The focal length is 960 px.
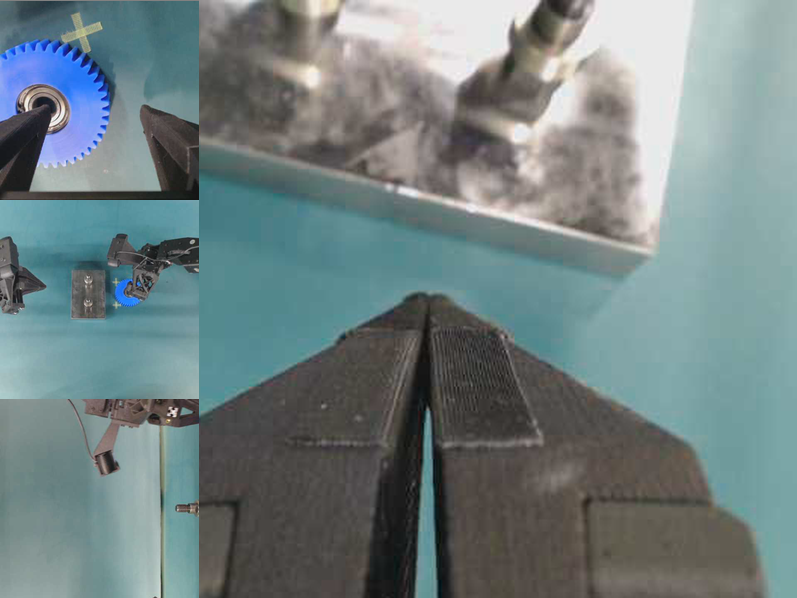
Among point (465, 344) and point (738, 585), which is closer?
point (738, 585)

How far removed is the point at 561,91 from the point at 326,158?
73 mm

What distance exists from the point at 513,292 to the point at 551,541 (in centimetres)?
21.2

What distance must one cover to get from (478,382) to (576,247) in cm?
17.8

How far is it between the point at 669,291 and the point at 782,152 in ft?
0.21

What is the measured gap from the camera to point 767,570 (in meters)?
0.28

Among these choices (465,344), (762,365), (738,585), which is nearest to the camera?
(738,585)

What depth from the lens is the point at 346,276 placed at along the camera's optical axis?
0.911ft

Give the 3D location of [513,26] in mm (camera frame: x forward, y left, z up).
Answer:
(263, -4, 75)

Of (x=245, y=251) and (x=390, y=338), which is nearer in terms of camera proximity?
(x=390, y=338)

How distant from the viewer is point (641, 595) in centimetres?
7.3

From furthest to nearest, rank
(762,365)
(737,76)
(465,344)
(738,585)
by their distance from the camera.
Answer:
1. (737,76)
2. (762,365)
3. (465,344)
4. (738,585)

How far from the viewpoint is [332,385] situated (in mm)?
105

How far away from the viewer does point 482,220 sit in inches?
10.79

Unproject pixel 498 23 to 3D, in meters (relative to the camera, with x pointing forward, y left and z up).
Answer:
(0.288, 0.000, 0.083)

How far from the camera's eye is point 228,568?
73 mm

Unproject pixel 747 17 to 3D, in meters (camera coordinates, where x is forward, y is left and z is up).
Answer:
(0.333, -0.086, 0.097)

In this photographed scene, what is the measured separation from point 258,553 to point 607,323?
223 mm

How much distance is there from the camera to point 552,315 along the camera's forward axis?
28.8 cm

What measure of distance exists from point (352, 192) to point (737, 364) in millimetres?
127

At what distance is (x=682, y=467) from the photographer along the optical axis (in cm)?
8.4

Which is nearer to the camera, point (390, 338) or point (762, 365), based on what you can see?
point (390, 338)

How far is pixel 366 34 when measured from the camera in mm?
277
